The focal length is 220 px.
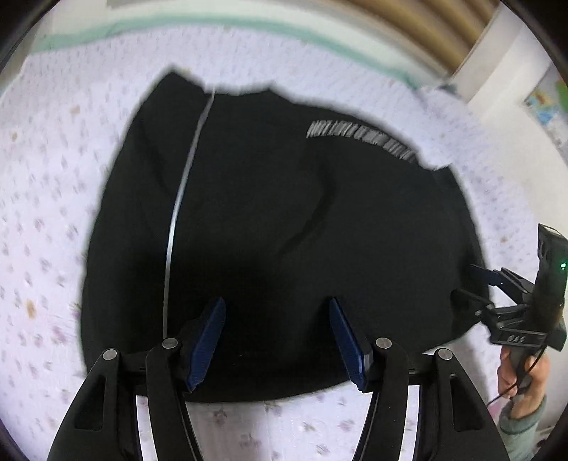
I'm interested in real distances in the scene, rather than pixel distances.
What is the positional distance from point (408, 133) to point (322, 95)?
259mm

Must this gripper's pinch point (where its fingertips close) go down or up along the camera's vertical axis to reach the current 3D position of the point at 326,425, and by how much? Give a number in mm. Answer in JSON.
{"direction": "down", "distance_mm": 142}

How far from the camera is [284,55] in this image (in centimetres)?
42.0

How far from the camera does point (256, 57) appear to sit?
38.3 centimetres

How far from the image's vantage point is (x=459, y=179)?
465 mm

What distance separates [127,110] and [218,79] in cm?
17.8

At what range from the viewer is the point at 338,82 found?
446 mm

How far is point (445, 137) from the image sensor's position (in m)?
0.540

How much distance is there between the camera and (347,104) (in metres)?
0.413

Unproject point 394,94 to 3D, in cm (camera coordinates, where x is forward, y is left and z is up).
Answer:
(53.4, -37.6, 49.1)

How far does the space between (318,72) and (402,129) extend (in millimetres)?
261

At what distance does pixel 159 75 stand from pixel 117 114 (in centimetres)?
13.3

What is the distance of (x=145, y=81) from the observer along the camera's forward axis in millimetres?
261

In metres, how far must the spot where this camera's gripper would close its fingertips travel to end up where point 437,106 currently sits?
0.891

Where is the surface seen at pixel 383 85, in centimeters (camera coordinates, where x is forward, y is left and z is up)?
(52.9, -33.7, 51.6)

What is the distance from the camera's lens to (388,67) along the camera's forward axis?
570 mm

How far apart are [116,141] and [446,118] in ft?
3.084

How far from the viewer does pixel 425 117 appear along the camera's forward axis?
55.6cm

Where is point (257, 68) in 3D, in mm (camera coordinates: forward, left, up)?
(364, 50, 375)

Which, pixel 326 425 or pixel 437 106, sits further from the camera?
pixel 437 106

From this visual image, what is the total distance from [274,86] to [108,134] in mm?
311
